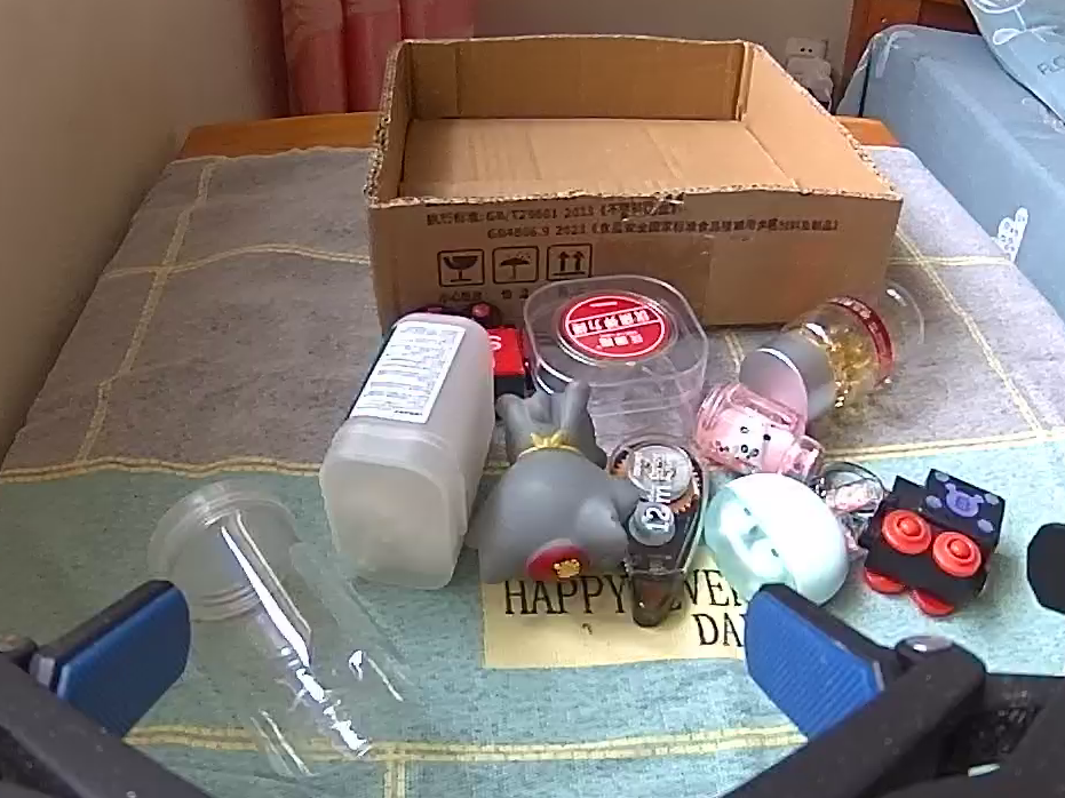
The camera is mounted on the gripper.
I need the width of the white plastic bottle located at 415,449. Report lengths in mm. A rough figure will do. 52 mm.
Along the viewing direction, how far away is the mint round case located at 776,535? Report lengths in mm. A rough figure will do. 286 mm.
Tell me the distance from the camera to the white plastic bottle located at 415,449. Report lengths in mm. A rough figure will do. 267 mm.
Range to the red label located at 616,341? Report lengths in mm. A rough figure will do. 344 mm.
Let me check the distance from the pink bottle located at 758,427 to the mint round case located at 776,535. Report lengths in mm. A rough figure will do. 51 mm.
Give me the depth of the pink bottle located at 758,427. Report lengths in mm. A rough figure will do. 321 mm.
